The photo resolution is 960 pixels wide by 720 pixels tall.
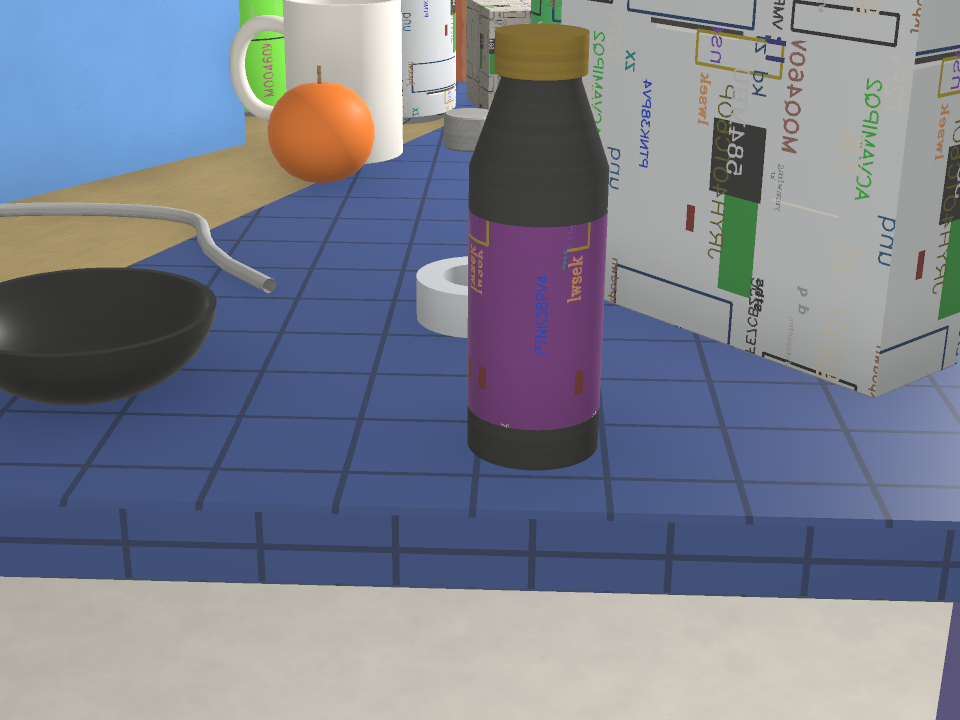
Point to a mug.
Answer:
[342, 55]

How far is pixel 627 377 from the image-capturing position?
1.830ft

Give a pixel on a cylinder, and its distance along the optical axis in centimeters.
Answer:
[463, 128], 90.5 centimeters

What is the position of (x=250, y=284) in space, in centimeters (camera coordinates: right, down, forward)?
(-10.7, -3.5, 66.0)

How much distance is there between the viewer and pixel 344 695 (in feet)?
5.559

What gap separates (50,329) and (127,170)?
0.300m

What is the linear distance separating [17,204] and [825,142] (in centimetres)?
44.1

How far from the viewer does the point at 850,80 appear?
51.4cm

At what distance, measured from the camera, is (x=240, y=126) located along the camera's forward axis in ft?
3.010

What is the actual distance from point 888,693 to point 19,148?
1.295 meters

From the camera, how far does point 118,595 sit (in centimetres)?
190.2

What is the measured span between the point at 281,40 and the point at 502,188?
0.591 metres

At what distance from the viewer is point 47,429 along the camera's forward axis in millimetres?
507

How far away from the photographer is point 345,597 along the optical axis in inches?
74.88

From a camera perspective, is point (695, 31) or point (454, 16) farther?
point (454, 16)

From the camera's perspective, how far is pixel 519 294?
45.7 centimetres

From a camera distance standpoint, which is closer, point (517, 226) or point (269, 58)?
point (517, 226)

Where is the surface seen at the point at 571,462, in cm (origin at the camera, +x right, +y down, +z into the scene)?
(3.1, 3.5, 48.3)

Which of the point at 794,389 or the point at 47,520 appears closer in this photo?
the point at 47,520
